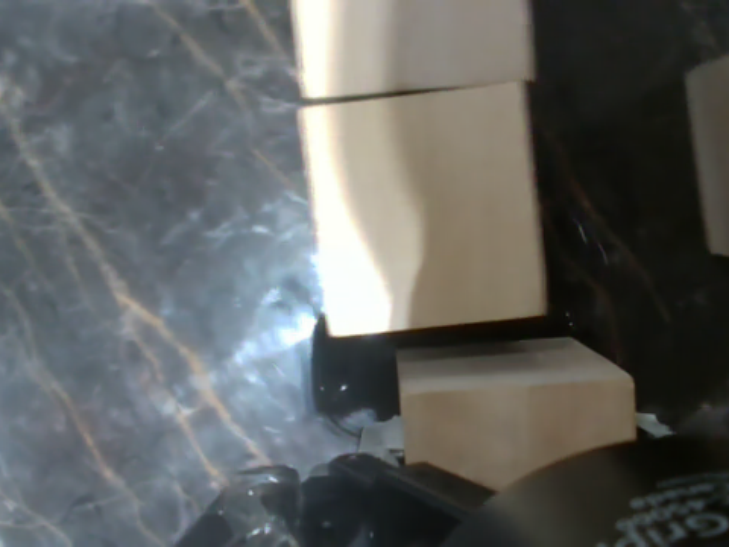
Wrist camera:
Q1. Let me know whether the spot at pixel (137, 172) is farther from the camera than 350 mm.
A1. no

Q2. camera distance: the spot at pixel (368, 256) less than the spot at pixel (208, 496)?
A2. yes

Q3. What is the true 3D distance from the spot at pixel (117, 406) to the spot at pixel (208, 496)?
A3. about 45 mm

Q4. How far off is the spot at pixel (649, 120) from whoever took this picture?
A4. about 230 mm

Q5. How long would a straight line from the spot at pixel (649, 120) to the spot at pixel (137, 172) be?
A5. about 174 mm

